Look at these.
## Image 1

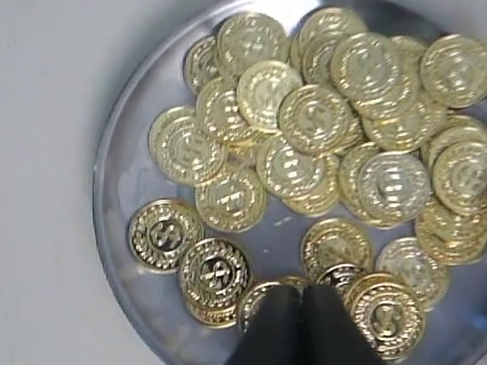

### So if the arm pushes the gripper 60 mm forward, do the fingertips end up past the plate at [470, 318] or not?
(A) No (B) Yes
A

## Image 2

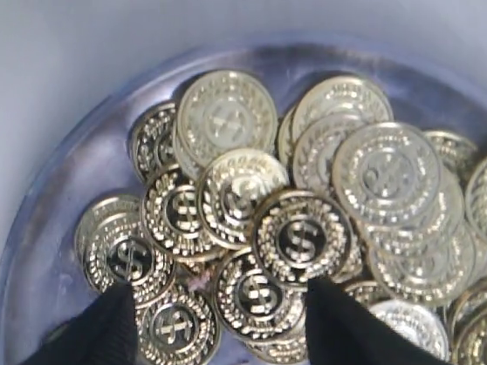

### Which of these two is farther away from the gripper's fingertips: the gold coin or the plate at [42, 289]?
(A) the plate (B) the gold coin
A

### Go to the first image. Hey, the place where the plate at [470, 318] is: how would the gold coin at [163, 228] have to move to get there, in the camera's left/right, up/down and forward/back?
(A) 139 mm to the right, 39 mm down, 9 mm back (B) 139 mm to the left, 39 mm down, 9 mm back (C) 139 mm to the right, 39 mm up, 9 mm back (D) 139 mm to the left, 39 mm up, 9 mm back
A

